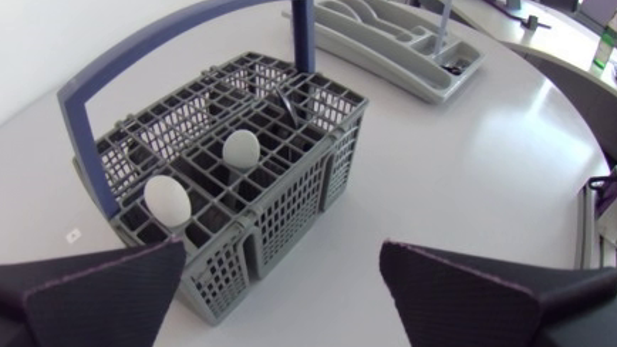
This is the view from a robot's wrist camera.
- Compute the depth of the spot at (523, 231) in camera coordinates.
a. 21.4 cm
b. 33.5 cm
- b
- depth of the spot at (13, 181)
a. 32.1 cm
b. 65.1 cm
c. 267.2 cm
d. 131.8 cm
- a
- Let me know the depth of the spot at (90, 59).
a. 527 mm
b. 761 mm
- a
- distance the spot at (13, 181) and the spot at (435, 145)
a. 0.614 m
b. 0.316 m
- a
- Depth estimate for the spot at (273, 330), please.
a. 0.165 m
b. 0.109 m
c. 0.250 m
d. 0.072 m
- c
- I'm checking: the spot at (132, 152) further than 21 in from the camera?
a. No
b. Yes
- a
